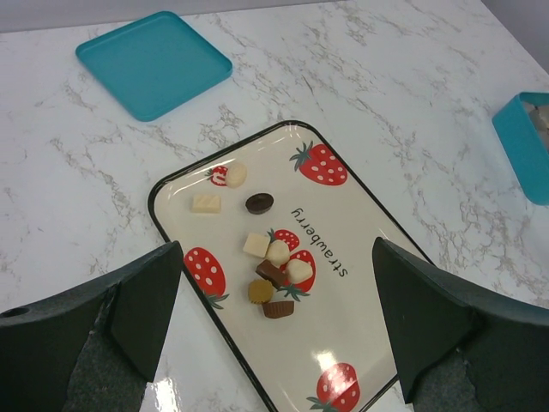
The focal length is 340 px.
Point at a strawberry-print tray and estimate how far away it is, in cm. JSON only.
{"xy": [322, 358], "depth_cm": 37.6}
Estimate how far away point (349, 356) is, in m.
0.38
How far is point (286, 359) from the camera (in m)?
0.37
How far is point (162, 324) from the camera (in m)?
0.12
